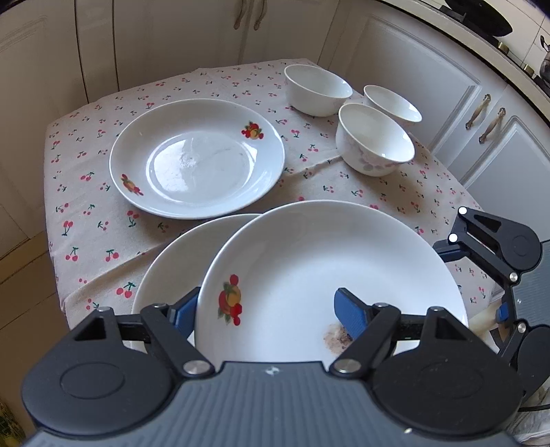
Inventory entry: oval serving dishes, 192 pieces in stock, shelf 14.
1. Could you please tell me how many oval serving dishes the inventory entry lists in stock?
192 pieces
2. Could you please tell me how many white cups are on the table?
There are three white cups.
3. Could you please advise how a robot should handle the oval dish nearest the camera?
Grip the rim gently, keep level
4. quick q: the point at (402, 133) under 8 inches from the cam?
No.
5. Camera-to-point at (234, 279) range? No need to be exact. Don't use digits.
Six inches.
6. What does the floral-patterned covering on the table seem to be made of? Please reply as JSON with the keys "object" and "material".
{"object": "table covering", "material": "fabric"}
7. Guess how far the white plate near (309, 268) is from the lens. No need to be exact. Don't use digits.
Seven inches.
